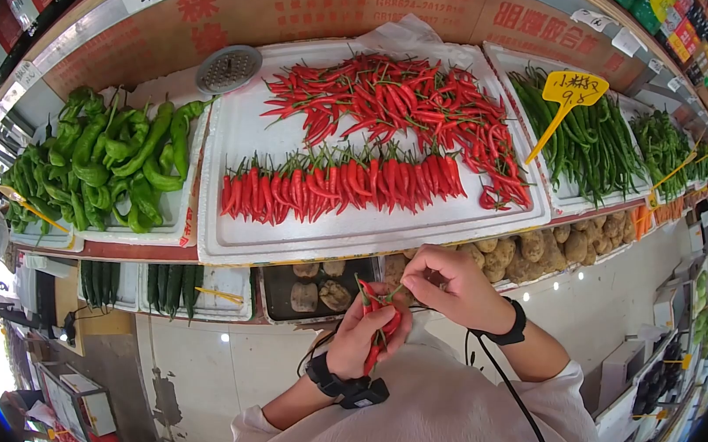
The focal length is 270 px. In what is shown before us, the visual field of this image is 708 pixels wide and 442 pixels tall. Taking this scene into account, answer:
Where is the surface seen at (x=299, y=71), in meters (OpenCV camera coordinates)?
(-0.105, -0.281, 0.444)

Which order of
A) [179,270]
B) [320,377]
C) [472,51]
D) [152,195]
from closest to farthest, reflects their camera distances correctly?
[320,377], [152,195], [472,51], [179,270]

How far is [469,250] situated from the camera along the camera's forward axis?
24.37 inches

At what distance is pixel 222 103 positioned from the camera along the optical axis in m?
0.43

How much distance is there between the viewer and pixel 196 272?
70.1 centimetres

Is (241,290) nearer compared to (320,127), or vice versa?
(320,127)

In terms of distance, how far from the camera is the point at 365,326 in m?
0.28

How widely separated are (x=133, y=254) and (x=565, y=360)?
75.8 cm

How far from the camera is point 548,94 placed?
0.25 meters

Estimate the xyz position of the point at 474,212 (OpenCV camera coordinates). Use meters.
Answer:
(0.201, -0.012, 0.419)

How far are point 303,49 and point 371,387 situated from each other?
61.2 cm

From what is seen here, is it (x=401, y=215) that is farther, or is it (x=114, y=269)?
(x=114, y=269)

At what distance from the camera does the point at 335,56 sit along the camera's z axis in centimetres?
49.6

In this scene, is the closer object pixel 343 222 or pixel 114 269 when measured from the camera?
pixel 343 222

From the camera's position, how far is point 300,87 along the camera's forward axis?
0.45 meters

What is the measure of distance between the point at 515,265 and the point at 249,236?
2.339 feet

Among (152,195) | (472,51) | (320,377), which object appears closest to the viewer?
(320,377)

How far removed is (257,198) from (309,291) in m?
0.41

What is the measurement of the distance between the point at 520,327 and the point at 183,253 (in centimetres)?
50.6

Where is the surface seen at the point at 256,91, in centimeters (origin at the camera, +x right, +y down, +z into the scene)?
(-19.4, -25.2, 46.0)

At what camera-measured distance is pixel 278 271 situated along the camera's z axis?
2.487ft

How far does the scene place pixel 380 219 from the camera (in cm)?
41.3

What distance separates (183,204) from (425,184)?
0.39m
